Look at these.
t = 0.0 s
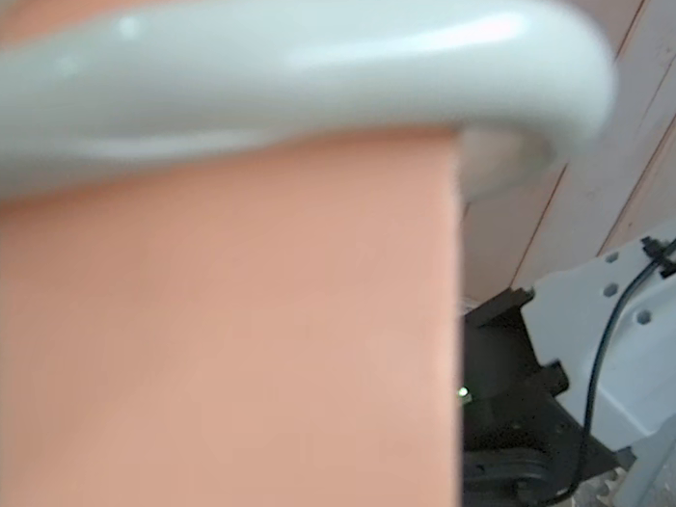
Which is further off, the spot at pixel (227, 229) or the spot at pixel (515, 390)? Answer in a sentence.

Between the spot at pixel (227, 229) and the spot at pixel (515, 390), the object deeper in the scene is the spot at pixel (515, 390).

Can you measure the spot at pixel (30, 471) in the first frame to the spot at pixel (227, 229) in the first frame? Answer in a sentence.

The 3D distance between the spot at pixel (30, 471) in the first frame and the spot at pixel (227, 229) in the first frame comes to 2.5 centimeters.

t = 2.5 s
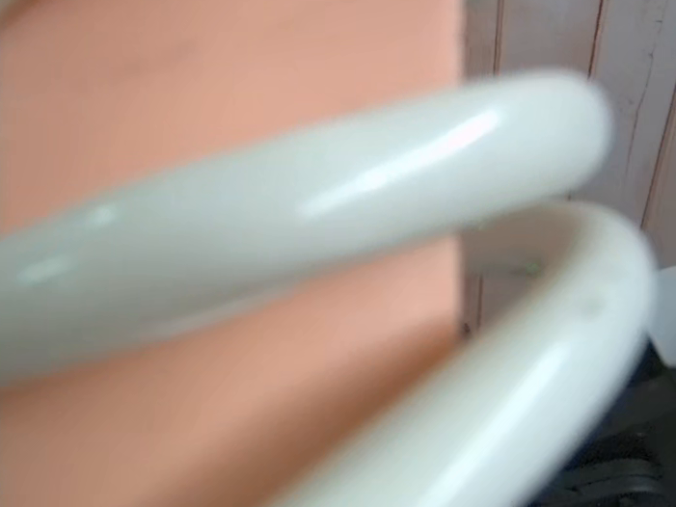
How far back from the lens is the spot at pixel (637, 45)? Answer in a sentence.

The distance from the camera to the spot at pixel (637, 45) comes out to 58.2 centimeters.

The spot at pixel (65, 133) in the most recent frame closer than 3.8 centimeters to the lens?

No.

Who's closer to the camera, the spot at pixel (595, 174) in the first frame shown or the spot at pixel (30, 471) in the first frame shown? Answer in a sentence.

The spot at pixel (595, 174) in the first frame shown and the spot at pixel (30, 471) in the first frame shown differ in depth, and the closer of them is the spot at pixel (30, 471) in the first frame shown.

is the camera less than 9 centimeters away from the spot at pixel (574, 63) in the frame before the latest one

Yes.

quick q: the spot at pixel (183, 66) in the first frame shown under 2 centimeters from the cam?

No.

